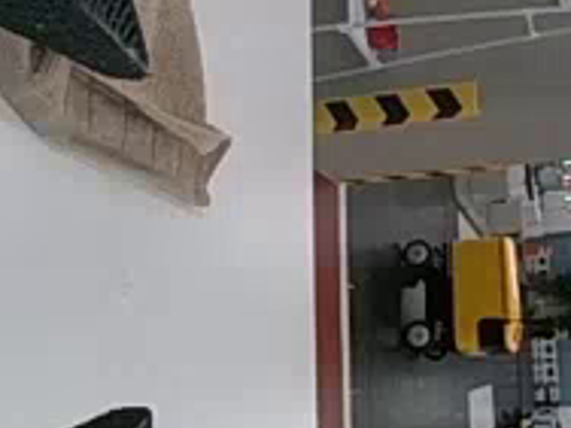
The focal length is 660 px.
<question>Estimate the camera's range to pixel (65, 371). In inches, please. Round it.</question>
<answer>14 inches</answer>
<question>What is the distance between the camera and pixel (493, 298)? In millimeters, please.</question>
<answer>3954 millimeters</answer>
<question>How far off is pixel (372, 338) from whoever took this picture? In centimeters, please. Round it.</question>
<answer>357 centimeters</answer>
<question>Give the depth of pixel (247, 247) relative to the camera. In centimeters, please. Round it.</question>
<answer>54 centimeters</answer>
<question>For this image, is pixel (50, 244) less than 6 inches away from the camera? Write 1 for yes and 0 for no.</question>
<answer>0</answer>
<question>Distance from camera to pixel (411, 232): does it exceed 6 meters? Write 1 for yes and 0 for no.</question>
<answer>0</answer>
